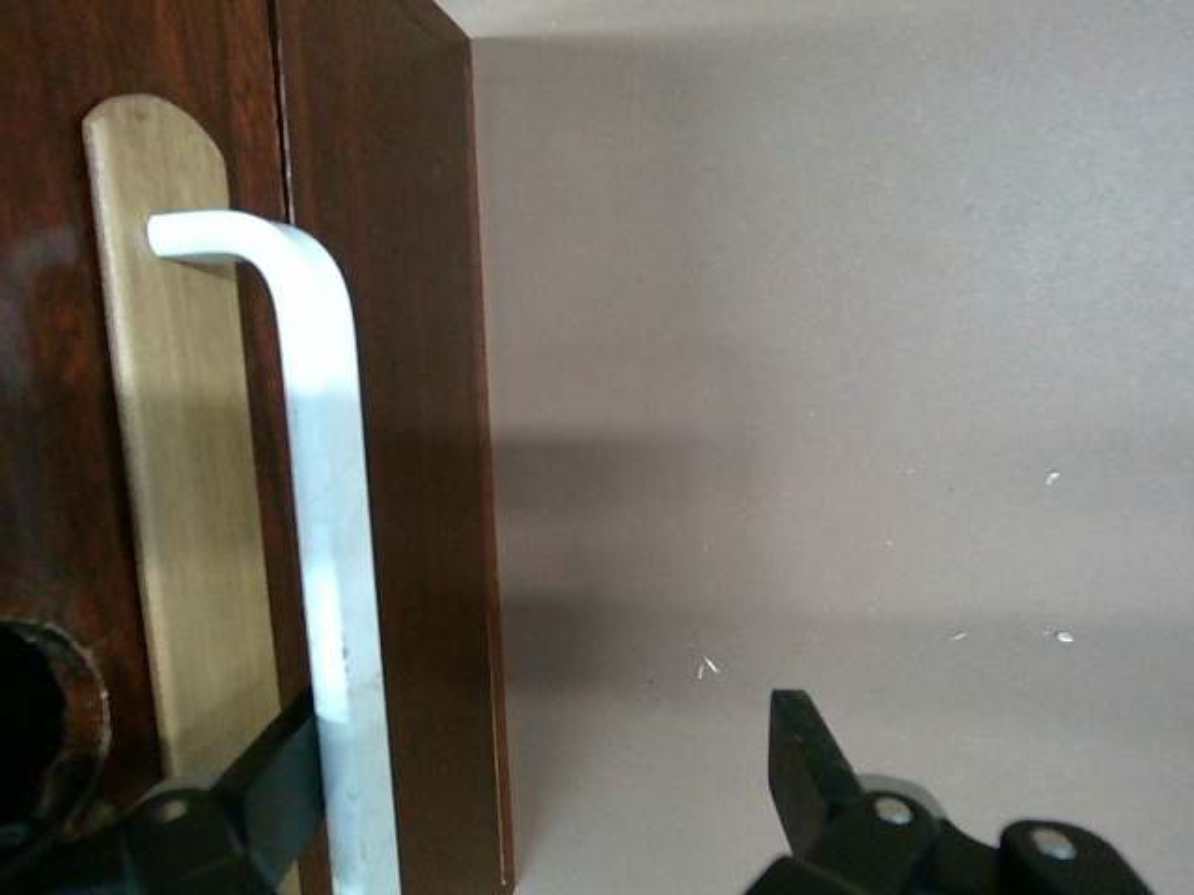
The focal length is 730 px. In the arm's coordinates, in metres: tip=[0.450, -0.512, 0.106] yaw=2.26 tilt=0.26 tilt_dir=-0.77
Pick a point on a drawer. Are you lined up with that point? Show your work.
Drawer: at (178, 468)
Where the gripper would land: (654, 581)
Offset right in the picture ≈ -0.060 m
Offset up in the picture ≈ 0.065 m
Picture right, in the arm's axes = (cos(yaw), sin(yaw)) = (cos(2.26), sin(2.26)) = (-0.636, 0.772)
Picture up, in the arm's axes = (-sin(yaw), cos(yaw)) = (-0.772, -0.636)
Move = offset right × picture right + offset up × picture up = -0.060 × (-0.636, 0.772) + 0.065 × (-0.772, -0.636) = (-0.012, -0.088) m
Goal = tip + move = (0.450, -0.512) + (-0.012, -0.088) = (0.438, -0.600) m
Distance to move = √((-0.012)² + (-0.088)²) = 0.089 m
Lined up (within 0.02 m)? 0.089 ≥ 0.02, so no
